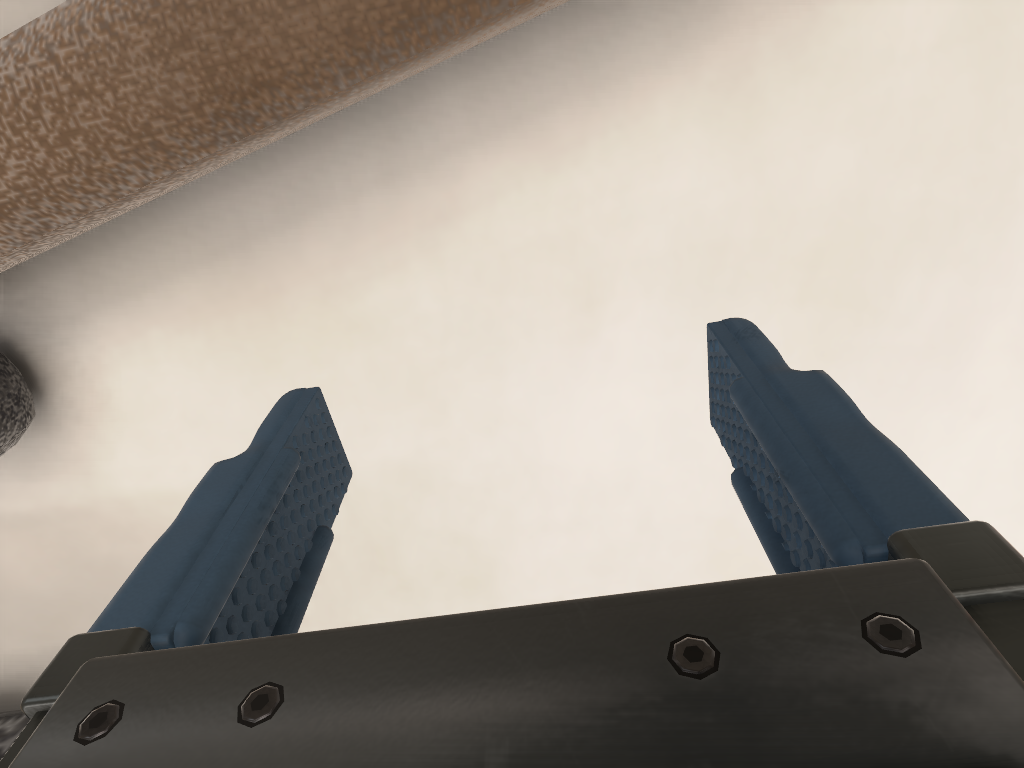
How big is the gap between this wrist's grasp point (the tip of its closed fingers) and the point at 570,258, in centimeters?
15.2

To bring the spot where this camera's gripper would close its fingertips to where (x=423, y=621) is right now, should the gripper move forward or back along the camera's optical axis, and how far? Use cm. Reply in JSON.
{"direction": "back", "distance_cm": 8.7}

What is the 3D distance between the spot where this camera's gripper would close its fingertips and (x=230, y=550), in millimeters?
75

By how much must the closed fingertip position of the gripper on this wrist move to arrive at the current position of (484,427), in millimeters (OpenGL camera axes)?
(-17, -19, -181)

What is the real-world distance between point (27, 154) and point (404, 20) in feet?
0.422

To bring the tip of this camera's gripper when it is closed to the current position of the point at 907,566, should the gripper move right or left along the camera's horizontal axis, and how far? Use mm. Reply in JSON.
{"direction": "right", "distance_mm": 39}

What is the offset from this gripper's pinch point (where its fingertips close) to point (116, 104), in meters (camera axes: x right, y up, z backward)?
(-0.123, 0.091, -0.033)

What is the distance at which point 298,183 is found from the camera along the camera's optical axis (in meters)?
0.274

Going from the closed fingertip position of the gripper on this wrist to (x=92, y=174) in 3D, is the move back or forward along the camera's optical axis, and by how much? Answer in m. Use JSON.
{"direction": "forward", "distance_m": 0.046}

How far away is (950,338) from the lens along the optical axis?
0.306 m

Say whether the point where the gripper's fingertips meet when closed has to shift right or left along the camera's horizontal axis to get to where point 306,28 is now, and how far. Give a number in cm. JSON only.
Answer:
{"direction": "left", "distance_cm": 6.1}

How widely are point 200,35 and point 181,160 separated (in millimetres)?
43

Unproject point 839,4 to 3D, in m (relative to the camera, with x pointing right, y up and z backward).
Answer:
(0.129, 0.150, -0.239)

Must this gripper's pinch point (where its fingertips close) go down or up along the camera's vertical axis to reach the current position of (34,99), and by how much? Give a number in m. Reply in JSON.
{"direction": "up", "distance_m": 0.092}

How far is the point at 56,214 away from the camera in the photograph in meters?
0.211

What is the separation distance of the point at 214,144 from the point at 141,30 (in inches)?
1.38

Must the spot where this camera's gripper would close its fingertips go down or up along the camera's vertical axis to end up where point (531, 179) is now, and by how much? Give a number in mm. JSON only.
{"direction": "up", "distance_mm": 97}

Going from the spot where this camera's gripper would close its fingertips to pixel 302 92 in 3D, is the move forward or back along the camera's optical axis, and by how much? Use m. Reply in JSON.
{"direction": "forward", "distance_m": 0.038}

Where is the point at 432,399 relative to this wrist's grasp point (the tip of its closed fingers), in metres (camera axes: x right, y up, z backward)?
(-0.044, -0.004, -0.173)

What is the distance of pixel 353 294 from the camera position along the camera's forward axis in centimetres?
29.9
